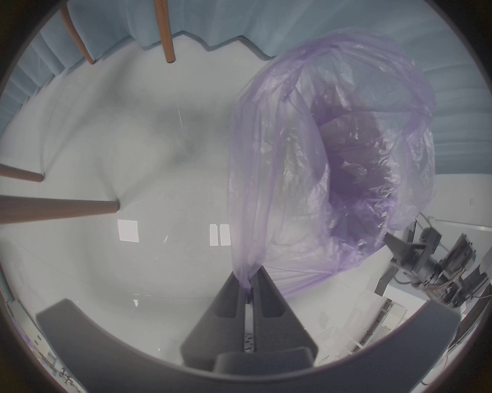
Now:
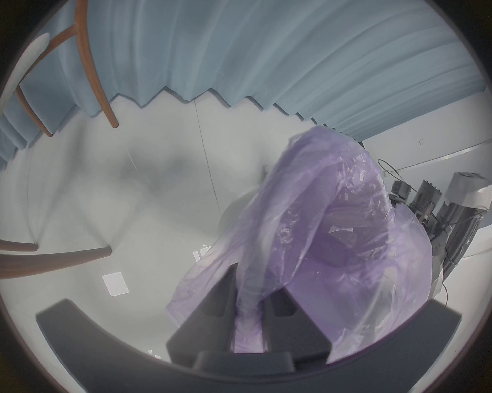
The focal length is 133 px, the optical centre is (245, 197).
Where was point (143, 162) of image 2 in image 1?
[192, 108]
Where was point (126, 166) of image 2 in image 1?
[169, 107]
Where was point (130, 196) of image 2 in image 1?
[162, 145]
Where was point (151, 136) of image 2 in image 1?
[210, 81]
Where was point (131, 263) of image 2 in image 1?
[135, 232]
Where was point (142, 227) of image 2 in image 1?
[164, 189]
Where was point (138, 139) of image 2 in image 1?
[194, 80]
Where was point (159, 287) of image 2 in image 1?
[162, 273]
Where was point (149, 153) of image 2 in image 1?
[202, 99]
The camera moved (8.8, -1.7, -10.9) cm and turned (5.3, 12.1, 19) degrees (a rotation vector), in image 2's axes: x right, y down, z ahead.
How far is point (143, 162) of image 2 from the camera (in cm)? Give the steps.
In image 1: (192, 108)
Lens distortion: too large to triangulate
Depth ≈ 35.8 cm
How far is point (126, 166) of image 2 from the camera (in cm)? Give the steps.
In image 1: (169, 107)
Lens distortion: too large to triangulate
Depth ≈ 32.8 cm
